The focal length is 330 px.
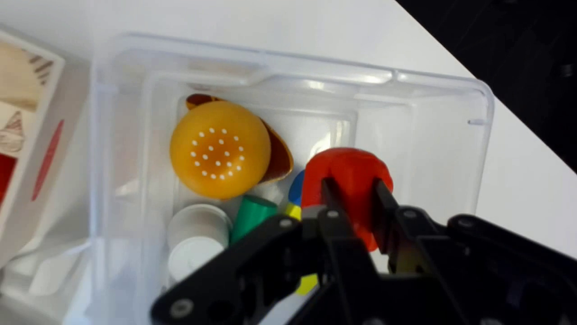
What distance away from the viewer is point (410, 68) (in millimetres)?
290

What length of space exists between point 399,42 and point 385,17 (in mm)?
24

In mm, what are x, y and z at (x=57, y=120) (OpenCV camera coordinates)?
(-134, -25, 191)

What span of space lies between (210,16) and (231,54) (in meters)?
0.118

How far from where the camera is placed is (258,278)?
0.102 meters

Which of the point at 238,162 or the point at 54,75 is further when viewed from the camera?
the point at 238,162

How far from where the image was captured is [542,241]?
37.6 centimetres

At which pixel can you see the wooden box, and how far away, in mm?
[33, 131], 171 mm

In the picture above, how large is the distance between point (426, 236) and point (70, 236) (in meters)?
0.248

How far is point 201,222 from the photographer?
0.767 feet

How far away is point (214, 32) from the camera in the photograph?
0.241 m

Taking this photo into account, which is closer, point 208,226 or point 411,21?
point 208,226

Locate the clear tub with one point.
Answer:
(325, 64)

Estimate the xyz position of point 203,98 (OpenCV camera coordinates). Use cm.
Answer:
(-6.2, -4.6, 23.5)

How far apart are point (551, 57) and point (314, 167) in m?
1.511

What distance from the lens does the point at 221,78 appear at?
182mm

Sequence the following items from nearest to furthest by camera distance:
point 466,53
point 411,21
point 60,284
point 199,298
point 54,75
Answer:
point 199,298, point 54,75, point 60,284, point 411,21, point 466,53

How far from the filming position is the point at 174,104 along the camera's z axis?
0.802ft

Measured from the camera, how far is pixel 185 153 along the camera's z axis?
22.3 centimetres

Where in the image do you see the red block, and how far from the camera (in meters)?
(346, 162), 0.159 meters
